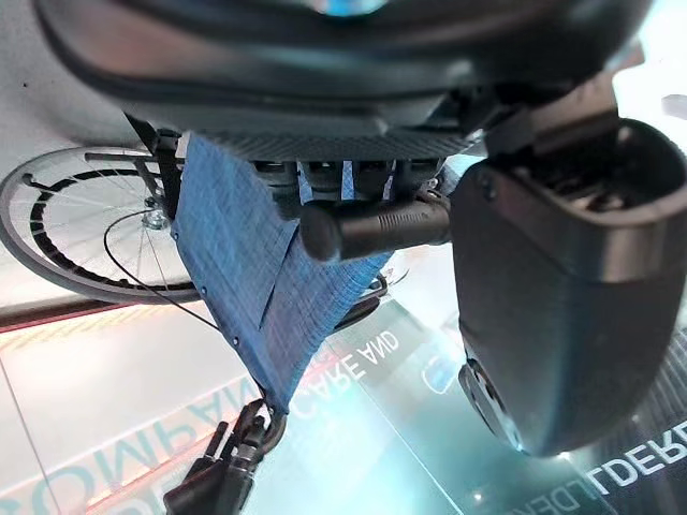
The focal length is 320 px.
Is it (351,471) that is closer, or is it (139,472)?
(139,472)

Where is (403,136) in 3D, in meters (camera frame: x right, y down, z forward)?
(0.009, -0.027, 0.068)

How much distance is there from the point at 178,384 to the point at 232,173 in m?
0.862

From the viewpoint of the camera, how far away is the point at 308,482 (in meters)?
1.061

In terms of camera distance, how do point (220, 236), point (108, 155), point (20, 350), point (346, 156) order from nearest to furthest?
point (346, 156) < point (220, 236) < point (108, 155) < point (20, 350)

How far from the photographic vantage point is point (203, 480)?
14.65 inches

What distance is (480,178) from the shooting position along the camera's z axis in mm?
65

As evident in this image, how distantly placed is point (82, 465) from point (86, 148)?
74.4 centimetres

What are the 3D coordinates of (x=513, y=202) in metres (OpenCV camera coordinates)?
(0.027, -0.012, 0.058)

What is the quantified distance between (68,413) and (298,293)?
0.897m

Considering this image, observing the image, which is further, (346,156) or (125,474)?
(125,474)

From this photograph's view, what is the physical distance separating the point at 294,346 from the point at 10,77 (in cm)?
66.4

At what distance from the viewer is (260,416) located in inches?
17.59

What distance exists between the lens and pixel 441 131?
0.066 meters

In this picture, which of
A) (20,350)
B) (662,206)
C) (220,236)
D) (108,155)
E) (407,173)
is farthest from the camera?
(20,350)

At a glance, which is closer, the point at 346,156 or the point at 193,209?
the point at 346,156

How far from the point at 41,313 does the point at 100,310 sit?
0.140m

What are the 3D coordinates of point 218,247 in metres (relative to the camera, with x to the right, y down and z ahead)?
(-0.216, -0.030, 0.503)

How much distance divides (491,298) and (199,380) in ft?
3.912

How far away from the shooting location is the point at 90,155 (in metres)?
0.688

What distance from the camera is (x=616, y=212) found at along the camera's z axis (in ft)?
0.154

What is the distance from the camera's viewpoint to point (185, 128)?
0.197 ft

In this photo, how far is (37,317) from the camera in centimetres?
91.1
